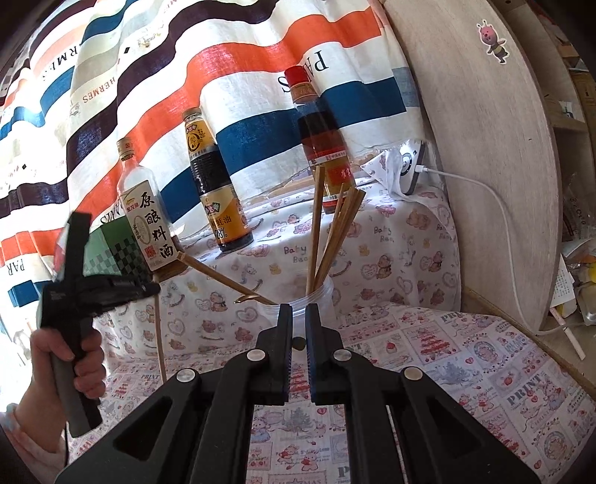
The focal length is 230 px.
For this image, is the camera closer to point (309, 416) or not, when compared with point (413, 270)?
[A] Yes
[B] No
[A] Yes
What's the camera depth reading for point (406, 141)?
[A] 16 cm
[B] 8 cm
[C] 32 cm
[C] 32 cm
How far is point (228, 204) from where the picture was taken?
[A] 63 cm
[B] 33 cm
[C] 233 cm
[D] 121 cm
[B] 33 cm
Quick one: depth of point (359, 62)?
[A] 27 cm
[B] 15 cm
[A] 27 cm
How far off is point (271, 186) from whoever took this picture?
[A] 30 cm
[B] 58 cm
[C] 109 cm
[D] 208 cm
[A] 30 cm
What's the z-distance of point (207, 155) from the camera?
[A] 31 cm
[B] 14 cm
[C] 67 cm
[A] 31 cm
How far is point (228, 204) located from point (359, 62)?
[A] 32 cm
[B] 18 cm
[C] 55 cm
[A] 32 cm
